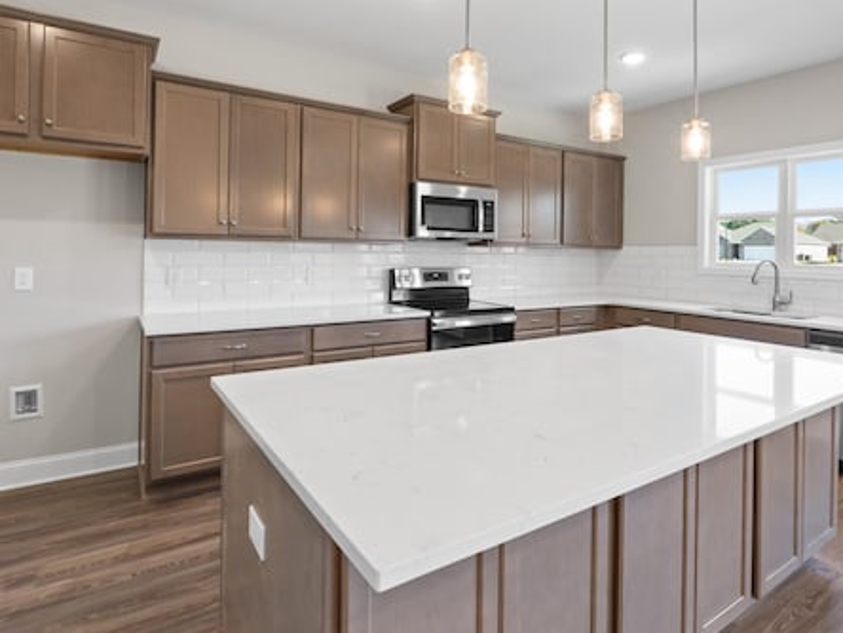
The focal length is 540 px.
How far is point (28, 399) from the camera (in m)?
2.83
